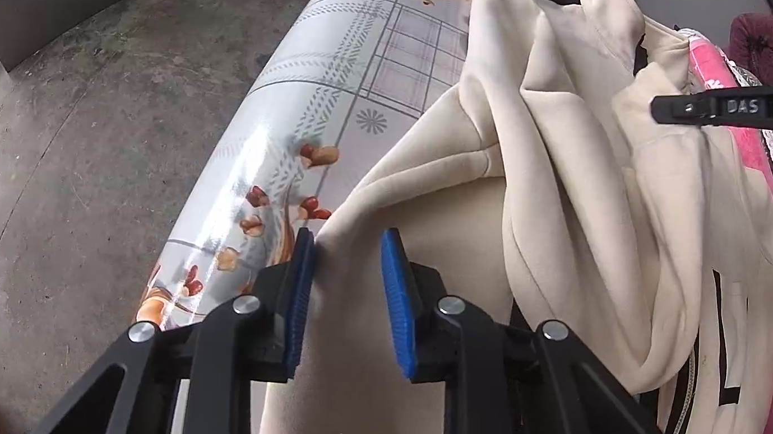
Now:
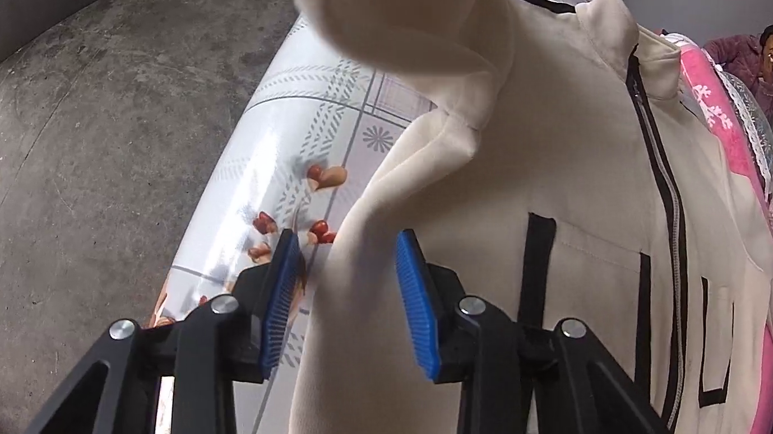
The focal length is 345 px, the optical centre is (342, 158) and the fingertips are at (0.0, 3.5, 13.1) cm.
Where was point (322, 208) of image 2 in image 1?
[313, 184]
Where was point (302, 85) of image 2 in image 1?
[300, 71]
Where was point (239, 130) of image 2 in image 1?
[238, 114]
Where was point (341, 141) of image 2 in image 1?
[335, 123]
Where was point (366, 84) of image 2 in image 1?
[362, 70]
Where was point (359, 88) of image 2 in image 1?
[355, 74]
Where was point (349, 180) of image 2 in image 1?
[341, 159]
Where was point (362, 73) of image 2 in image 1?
[359, 60]
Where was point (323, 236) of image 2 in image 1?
[313, 211]
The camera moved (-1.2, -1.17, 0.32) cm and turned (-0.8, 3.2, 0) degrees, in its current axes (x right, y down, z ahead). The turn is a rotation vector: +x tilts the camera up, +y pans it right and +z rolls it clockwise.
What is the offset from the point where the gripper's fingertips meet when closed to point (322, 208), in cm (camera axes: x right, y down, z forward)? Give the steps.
Match in image 1: (313, 184)
Lens distortion: small
Corrected for the turn = (313, 184) rotated by (0.8, -3.2, 0) degrees = (294, 179)
Disparity in y = 179 − 208 = -29 px
Pixels from centre = 179 − 158 = 21 px
Depth = (focal length × move down − pixels from centre × move ahead) ÷ disparity = (345 × (-1.17) − 21 × 0.32) ÷ (-29) = (-403.65 − 6.72) ÷ (-29) = -410.37 ÷ (-29) = 14.2 cm
Right of the camera = (x − centre x) × depth ÷ focal length = (322 − 342) × 14.2 ÷ 345 = -0.8 cm
Down from the camera = (y − centre y) × depth ÷ focal length = (208 − 158) × 14.2 ÷ 345 = 2.1 cm
Offset = (right, down, depth) − fingertips = (-0.8, 2.1, 14.2) − (0.0, 3.5, 13.1) = (-0.8, -1.4, 1.1) cm
Would closing now pinch that exact spot? maybe
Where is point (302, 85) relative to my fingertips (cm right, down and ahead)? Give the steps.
Match in image 1: (300, 71)
Lens distortion: small
Corrected for the turn = (300, 71) rotated by (0.8, -3.2, 0) degrees = (280, 65)
Disparity in x = 280 − 302 = -22 px
Pixels from centre = 280 − 342 = -62 px
Depth = (focal length × move right − pixels from centre × move ahead) ÷ disparity = (345 × (-1.2) − (-62) × 0.32) ÷ (-22) = (-414 − (-19.84)) ÷ (-22) = -394.16 ÷ (-22) = 17.9 cm
Right of the camera = (x − centre x) × depth ÷ focal length = (302 − 342) × 17.9 ÷ 345 = -2.1 cm
Down from the camera = (y − centre y) × depth ÷ focal length = (85 − 158) × 17.9 ÷ 345 = -3.8 cm
Offset = (right, down, depth) − fingertips = (-2.1, -3.8, 17.9) − (0.0, 3.5, 13.1) = (-2.1, -7.3, 4.8) cm
Would closing now pinch that exact spot? no
